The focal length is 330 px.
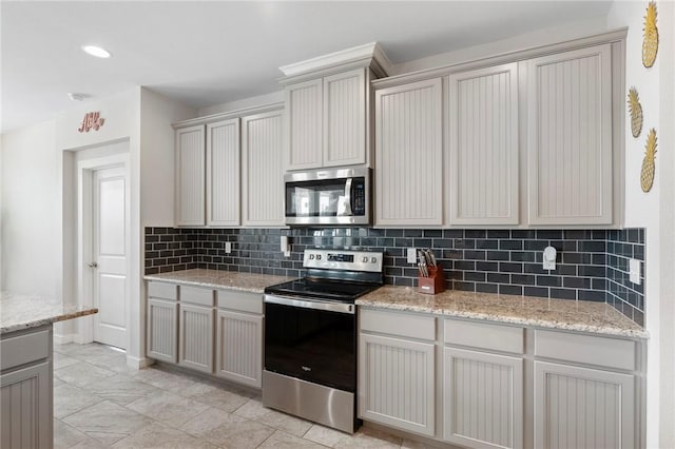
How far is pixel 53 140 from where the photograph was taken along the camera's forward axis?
14.0 feet

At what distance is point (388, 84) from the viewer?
2.43 metres

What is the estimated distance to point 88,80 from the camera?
311cm

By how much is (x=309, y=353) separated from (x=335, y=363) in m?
0.21

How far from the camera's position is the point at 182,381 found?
300cm

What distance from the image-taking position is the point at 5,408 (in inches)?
58.2

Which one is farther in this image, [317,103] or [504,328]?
[317,103]

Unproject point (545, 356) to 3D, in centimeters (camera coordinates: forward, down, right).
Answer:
(174, 70, 110)

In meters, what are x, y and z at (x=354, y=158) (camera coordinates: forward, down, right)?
(2.48, -0.50, 0.13)

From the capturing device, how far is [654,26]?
4.95ft

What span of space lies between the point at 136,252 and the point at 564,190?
12.0 ft

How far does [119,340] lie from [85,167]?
82.5 inches

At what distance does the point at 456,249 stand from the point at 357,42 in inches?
67.5

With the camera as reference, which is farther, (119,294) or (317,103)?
(119,294)

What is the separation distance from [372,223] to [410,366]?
102 centimetres

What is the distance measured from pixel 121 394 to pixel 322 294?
1992 mm

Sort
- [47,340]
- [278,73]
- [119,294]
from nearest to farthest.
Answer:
[47,340]
[278,73]
[119,294]

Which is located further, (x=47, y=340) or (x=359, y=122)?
(x=359, y=122)

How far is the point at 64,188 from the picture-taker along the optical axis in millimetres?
3936

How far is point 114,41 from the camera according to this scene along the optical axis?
244 cm

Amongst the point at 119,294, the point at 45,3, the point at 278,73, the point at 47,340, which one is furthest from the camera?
the point at 119,294

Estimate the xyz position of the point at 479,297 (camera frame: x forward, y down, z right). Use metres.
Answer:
(2.26, 0.51, 0.98)

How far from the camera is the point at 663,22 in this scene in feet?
4.72
